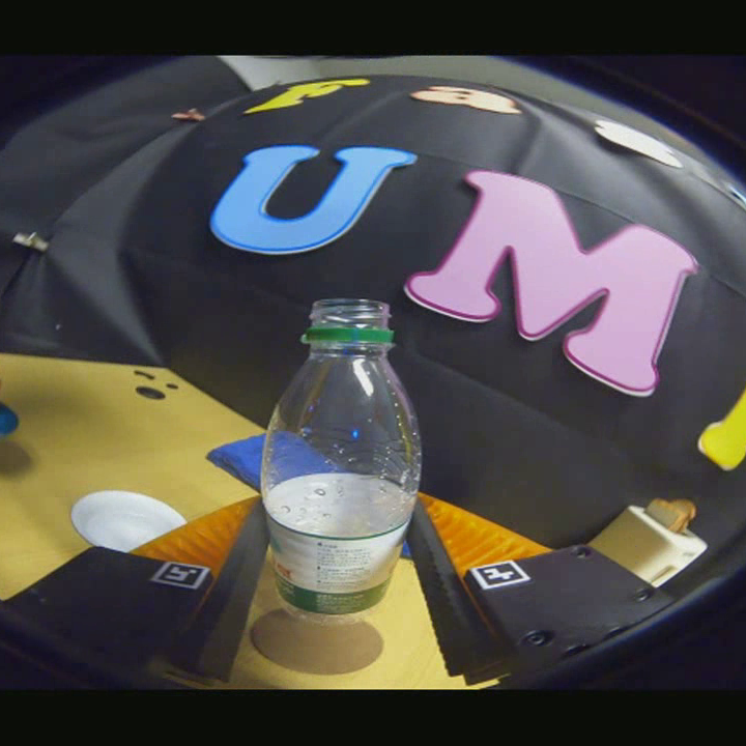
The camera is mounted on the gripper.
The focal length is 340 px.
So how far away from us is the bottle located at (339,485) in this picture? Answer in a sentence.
The bottle located at (339,485) is at a depth of 11.2 cm.

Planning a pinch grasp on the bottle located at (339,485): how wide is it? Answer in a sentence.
A gripper closing on the bottle located at (339,485) needs an opening of about 5.8 cm.

